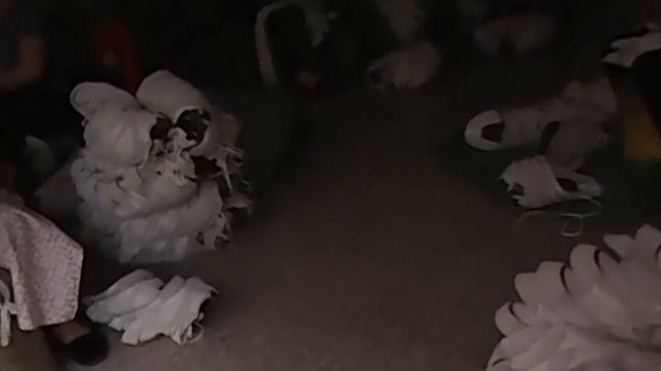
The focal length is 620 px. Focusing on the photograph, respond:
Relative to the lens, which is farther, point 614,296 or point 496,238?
point 496,238

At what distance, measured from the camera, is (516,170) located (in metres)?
1.664

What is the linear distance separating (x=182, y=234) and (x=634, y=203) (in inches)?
46.72

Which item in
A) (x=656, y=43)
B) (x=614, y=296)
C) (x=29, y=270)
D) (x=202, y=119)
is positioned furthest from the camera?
(x=202, y=119)

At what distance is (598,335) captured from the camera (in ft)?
2.981

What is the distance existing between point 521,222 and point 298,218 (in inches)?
26.16

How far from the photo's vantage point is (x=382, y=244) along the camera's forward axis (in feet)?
5.849

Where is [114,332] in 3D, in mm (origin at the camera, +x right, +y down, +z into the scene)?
(-532, 362, 1518)

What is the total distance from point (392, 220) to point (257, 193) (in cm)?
44.5

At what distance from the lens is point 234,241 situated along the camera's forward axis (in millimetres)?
1855

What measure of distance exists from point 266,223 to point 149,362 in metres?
0.609

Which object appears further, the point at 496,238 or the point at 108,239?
the point at 108,239

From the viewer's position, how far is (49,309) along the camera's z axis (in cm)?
130.2

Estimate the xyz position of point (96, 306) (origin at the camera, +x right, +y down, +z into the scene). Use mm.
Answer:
(-581, 300, 1524)

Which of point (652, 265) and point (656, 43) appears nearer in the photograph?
point (652, 265)

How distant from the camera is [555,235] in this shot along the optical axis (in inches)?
61.07

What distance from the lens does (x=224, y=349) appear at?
138.6cm

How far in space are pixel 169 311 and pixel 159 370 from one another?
5.48 inches

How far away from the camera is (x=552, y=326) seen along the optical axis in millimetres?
937

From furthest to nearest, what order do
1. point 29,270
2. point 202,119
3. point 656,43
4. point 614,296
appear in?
point 202,119, point 656,43, point 29,270, point 614,296

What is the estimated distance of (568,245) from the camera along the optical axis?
1531mm

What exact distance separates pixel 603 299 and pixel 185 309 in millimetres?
932

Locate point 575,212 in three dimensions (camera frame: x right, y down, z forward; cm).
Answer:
(62.0, 6.9, 158.5)
